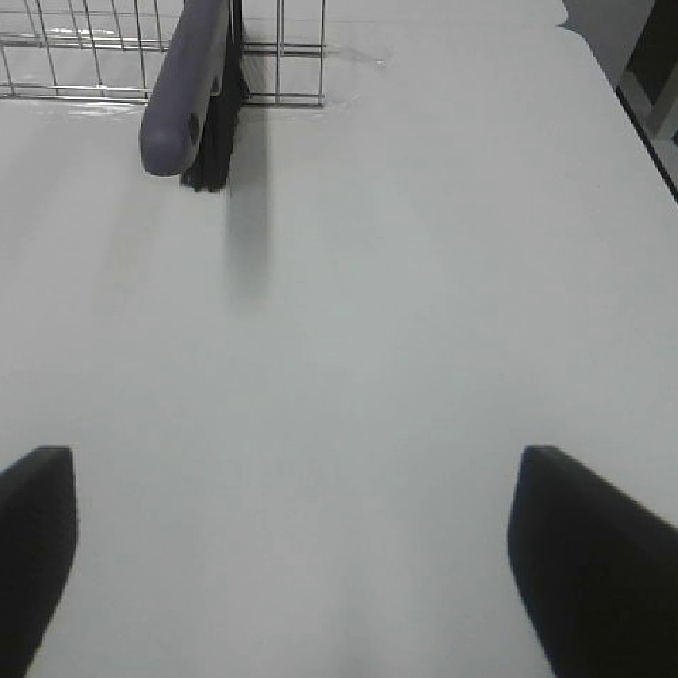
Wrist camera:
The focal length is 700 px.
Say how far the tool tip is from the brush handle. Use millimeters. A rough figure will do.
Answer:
312 mm.
